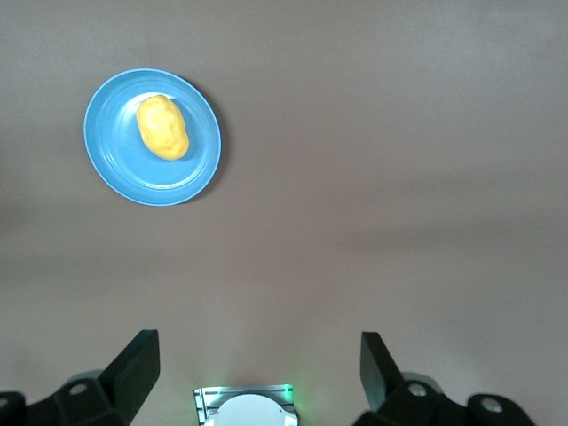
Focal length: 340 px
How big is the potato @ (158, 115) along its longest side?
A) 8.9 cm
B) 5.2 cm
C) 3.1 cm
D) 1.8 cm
A) 8.9 cm
